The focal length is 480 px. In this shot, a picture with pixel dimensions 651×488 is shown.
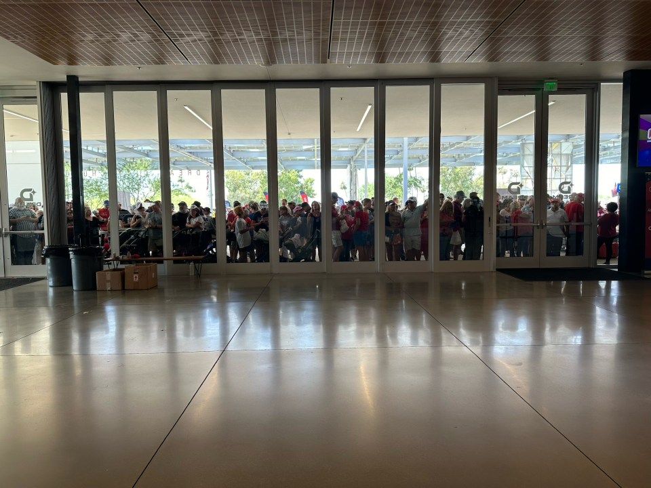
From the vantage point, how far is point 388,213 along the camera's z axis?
10039 mm

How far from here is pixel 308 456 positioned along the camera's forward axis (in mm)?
2660

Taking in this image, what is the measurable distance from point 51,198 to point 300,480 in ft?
31.7

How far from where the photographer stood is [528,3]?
16.7 ft

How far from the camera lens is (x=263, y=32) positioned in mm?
5832

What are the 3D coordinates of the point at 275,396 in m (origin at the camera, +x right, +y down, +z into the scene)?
(-0.36, 1.11, 3.50)

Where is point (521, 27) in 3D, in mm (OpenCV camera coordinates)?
(2367, -2613, 5770)

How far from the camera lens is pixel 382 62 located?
7.11 metres

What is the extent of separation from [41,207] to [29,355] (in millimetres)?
6818

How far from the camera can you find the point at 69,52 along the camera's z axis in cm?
646

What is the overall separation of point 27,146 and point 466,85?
936 centimetres

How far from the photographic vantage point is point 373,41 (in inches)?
244

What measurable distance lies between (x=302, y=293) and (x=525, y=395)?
4653 mm

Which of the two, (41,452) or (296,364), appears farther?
(296,364)

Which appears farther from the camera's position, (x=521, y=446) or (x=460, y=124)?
(x=460, y=124)

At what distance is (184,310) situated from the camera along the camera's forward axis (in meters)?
6.60

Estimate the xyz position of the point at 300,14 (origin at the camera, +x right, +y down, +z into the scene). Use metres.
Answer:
(-0.28, -2.55, 5.32)

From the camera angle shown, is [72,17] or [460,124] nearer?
[72,17]

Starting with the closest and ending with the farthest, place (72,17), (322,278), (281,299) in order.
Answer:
(72,17)
(281,299)
(322,278)

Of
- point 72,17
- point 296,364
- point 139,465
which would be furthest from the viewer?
point 72,17

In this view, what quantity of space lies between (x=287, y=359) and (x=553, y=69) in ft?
26.9

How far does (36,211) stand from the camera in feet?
33.8

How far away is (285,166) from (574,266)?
669 centimetres
